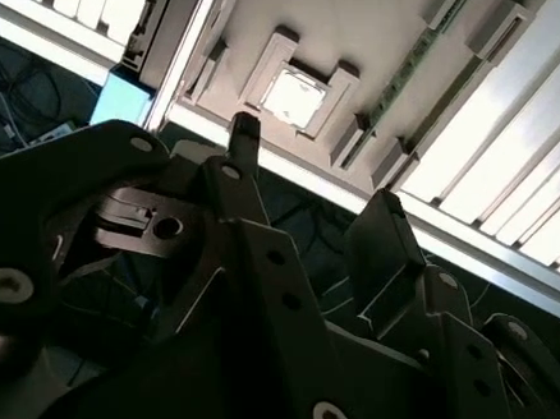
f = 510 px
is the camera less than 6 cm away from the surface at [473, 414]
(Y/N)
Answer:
N
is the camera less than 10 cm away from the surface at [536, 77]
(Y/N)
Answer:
N
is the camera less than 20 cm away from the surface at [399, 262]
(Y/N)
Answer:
Y
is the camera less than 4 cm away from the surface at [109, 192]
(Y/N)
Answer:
N
